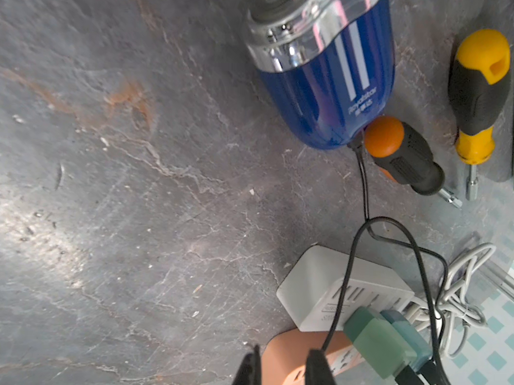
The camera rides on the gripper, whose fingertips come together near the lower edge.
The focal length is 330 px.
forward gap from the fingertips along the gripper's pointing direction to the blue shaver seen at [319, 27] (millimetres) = 53
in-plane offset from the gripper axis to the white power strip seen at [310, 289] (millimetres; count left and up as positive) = [-20, -68]
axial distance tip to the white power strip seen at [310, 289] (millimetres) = 107
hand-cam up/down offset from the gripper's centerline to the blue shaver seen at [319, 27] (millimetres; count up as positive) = +85
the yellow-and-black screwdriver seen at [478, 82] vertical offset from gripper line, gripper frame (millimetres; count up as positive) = +55
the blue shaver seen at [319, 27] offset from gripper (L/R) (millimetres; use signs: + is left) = -13
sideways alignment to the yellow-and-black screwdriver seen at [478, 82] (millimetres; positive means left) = -115
